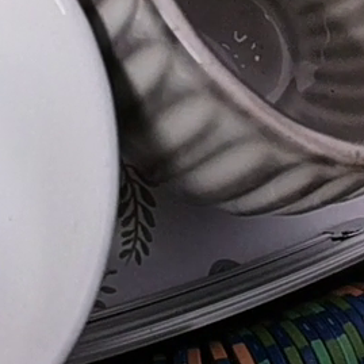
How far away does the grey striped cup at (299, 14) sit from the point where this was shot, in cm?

14.3

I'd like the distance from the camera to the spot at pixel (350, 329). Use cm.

11.1

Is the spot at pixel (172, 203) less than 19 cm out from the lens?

Yes

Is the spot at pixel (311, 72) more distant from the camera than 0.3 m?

No

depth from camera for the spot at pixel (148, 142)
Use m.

0.082

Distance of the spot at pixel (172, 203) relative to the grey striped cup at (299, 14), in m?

0.075

